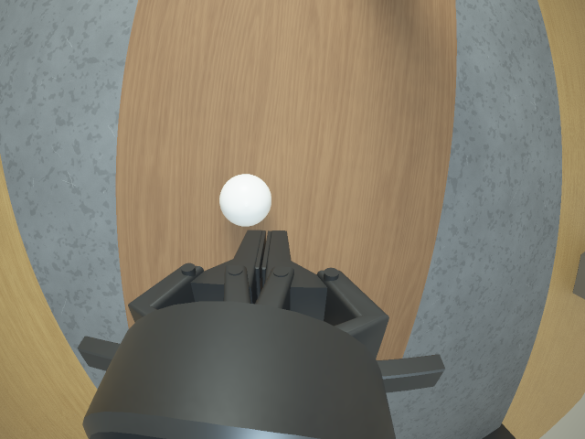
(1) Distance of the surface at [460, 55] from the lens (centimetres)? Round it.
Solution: It's about 26 cm away.
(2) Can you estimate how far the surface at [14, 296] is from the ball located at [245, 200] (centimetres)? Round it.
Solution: 127 cm
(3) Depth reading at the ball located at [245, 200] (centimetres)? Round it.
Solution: It's 22 cm away.
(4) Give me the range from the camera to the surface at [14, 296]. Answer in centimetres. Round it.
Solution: Approximately 79 cm.
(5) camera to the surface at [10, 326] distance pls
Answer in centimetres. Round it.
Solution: Maybe 81 cm.
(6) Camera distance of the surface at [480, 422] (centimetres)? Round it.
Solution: Somewhere near 48 cm.
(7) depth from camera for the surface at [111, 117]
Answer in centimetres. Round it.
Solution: It's about 22 cm away.
